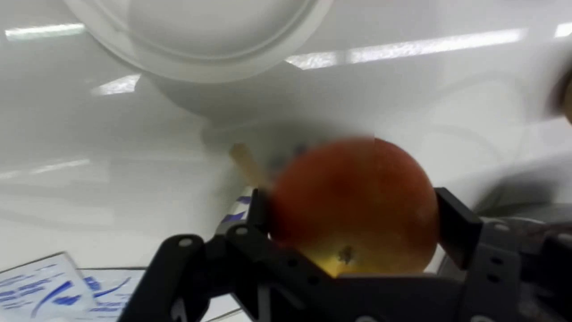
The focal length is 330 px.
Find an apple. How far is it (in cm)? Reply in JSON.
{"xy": [354, 216], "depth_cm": 12.3}
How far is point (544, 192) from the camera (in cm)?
34.2
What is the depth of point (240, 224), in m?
0.122
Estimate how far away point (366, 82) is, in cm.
22.3
